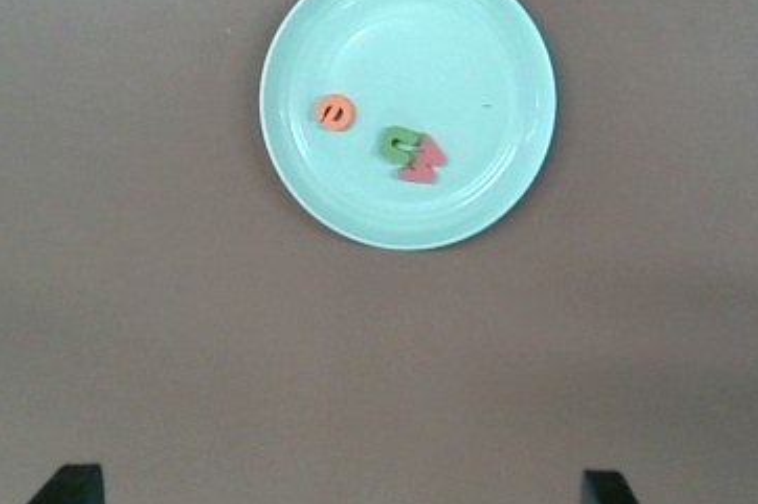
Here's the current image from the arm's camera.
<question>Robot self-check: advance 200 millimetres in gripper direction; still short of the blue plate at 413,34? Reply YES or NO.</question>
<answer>YES</answer>
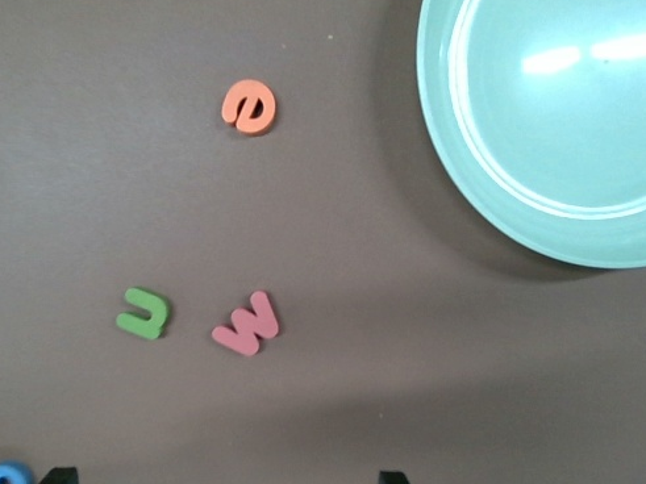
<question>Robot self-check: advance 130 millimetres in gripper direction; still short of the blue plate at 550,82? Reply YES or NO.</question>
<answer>NO</answer>
